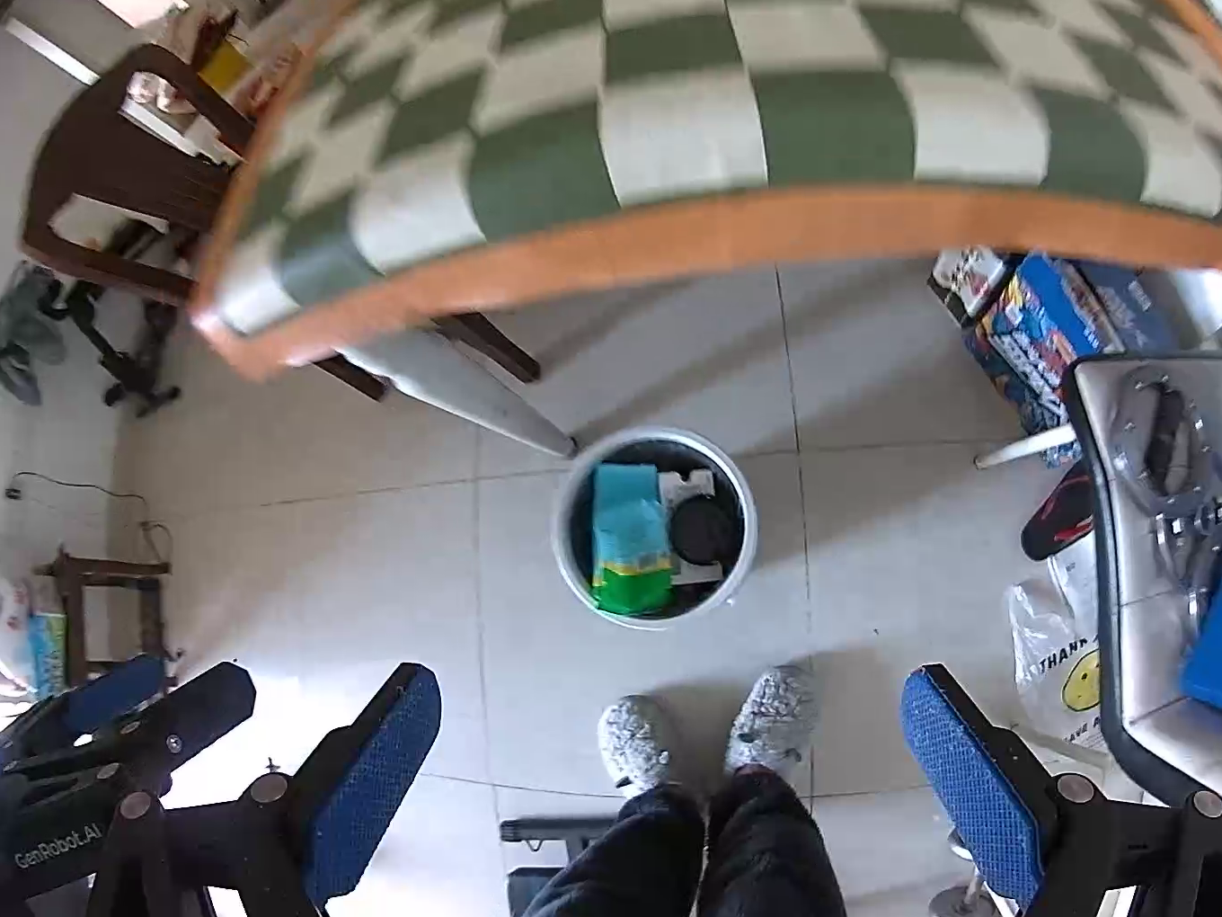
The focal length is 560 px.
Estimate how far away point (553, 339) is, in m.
1.028
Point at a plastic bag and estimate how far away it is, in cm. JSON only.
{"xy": [1056, 652], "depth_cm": 70.5}
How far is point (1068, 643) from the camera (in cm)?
70.1
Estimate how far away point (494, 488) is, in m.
1.008
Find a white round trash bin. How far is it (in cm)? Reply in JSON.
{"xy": [671, 449], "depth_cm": 70.8}
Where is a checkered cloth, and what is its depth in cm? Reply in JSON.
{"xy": [531, 63], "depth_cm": 24.3}
